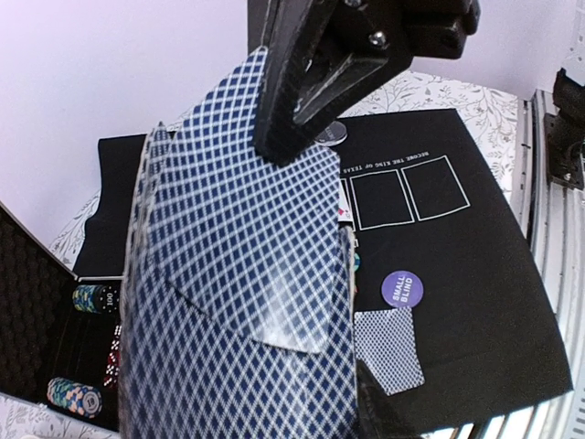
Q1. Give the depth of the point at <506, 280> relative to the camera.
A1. About 27.9cm.

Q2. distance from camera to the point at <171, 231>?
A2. About 6.6cm.

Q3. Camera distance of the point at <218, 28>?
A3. About 68.6cm.

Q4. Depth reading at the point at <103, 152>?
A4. About 54.3cm.

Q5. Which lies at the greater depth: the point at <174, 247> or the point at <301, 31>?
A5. The point at <301, 31>.

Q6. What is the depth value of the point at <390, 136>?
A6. About 47.3cm.

